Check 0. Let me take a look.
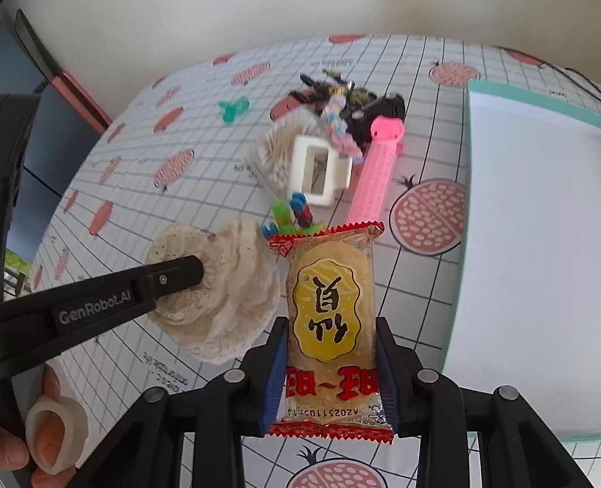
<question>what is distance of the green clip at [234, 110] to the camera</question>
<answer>33.6 centimeters</answer>
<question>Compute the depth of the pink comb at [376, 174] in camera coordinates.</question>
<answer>18.7 centimeters</answer>
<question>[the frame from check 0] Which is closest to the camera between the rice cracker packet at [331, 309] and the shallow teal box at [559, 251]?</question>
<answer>the rice cracker packet</answer>
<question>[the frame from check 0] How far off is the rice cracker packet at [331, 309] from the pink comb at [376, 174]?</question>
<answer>11.8 centimeters</answer>
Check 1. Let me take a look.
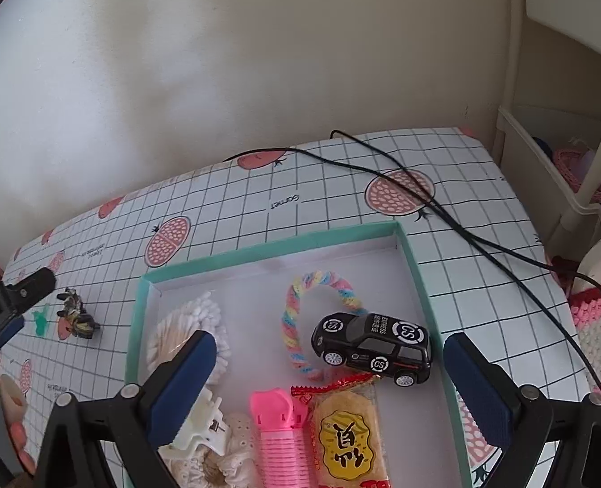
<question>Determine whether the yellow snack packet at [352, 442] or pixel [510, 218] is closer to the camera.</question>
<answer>the yellow snack packet at [352, 442]</answer>
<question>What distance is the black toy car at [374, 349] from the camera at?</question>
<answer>13.7 centimeters</answer>
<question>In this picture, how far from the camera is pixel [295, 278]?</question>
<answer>21.6 centimeters</answer>
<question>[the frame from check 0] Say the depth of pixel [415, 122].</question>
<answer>23.1 centimeters</answer>
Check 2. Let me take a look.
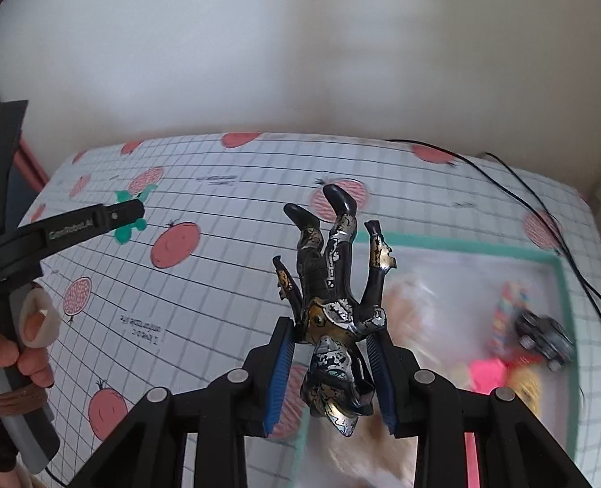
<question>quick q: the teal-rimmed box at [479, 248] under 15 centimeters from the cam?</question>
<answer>no</answer>
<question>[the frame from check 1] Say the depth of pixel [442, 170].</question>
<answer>25.1 centimeters</answer>
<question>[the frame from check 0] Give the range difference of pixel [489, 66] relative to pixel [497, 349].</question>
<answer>10.9 centimeters</answer>
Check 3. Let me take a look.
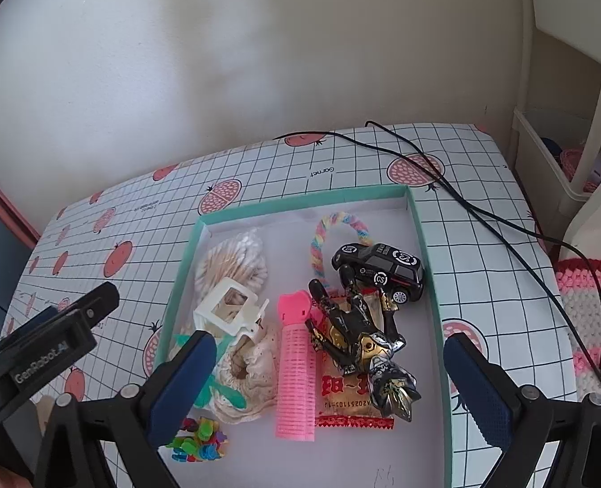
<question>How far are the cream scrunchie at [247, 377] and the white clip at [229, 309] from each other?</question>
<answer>5.3 centimeters</answer>
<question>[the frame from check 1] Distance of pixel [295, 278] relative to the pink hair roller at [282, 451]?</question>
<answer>13.0 centimeters</answer>
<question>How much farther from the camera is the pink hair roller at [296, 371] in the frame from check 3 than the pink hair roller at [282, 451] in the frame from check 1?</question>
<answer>4.7 centimeters</answer>
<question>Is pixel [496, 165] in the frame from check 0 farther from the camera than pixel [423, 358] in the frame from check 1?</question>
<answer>yes</answer>
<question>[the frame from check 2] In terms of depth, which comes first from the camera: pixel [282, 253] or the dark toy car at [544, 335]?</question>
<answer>the dark toy car at [544, 335]</answer>
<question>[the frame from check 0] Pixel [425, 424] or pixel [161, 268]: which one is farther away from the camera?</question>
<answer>pixel [161, 268]</answer>
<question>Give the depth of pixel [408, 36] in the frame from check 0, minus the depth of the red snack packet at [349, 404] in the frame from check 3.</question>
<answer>16.5 centimeters</answer>
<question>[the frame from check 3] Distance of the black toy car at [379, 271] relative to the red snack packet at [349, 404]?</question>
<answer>9.6 centimeters</answer>
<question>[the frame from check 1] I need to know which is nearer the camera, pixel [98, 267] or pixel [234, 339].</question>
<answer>pixel [234, 339]</answer>
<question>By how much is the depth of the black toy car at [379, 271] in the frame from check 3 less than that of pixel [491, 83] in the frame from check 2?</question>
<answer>8.0 centimeters</answer>
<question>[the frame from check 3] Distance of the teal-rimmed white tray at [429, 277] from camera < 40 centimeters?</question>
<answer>yes</answer>
